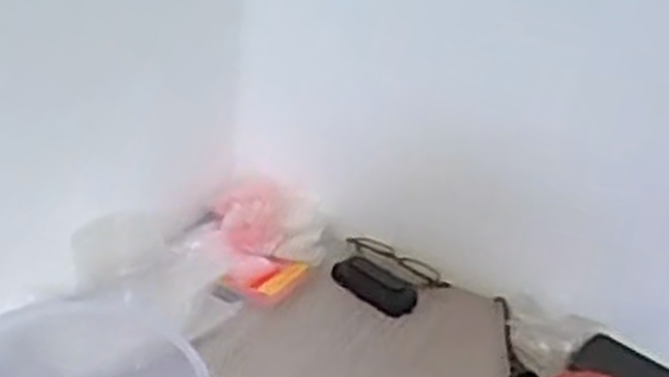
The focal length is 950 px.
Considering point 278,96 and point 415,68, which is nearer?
point 415,68

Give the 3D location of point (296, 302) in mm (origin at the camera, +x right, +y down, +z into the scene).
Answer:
(-45, 135, 1141)

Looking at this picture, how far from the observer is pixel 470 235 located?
43.74 inches

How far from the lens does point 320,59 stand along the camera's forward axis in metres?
0.94

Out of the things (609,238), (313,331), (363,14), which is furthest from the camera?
(313,331)

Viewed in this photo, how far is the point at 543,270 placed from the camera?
3.606 ft

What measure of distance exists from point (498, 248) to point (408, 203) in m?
0.12

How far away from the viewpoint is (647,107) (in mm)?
832

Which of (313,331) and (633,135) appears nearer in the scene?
(633,135)

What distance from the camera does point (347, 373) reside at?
3.505 ft

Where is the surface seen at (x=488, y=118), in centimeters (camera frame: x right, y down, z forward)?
(15.0, -6.8, 93.0)

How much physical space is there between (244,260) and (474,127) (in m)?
0.36

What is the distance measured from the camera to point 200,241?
1185mm

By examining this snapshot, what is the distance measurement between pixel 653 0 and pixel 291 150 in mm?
529

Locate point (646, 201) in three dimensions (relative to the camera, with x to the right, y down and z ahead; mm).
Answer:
(305, 11, 950)

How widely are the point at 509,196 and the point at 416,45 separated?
25.6cm

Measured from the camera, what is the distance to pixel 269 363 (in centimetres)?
105.7

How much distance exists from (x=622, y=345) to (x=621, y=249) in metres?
0.15

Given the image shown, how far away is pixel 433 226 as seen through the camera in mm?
1132

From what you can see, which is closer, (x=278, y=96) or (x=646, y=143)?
(x=646, y=143)

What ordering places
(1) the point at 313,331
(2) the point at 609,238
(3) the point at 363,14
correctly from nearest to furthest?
(3) the point at 363,14 → (2) the point at 609,238 → (1) the point at 313,331

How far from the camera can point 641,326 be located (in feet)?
3.51

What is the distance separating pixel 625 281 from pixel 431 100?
304 millimetres
